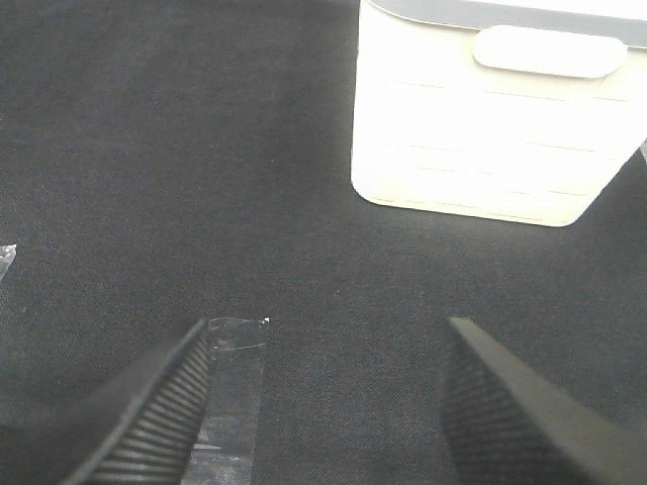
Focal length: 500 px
Prompt: From where the camera stands, is the point at (525, 411) or the white bin near (475, 131) closer?
Response: That would be the point at (525, 411).

Prompt: From where the camera stands, is the point at (32, 261) or the point at (81, 427) closer?
Response: That would be the point at (81, 427).

Prompt: Distance between the point at (525, 411) and the point at (32, 261) please
Response: Somewhere around 43.3 cm.

Prompt: Report the depth value at the point at (28, 381).
Response: It's roughly 35.6 cm from the lens.

Prompt: Distance of the point at (625, 349) from the lens?
Response: 39.6 cm or so.

Prompt: Please determine how far apart the point at (81, 427) and the white bin near (475, 131) are.
Response: I'd say 35.6 cm.

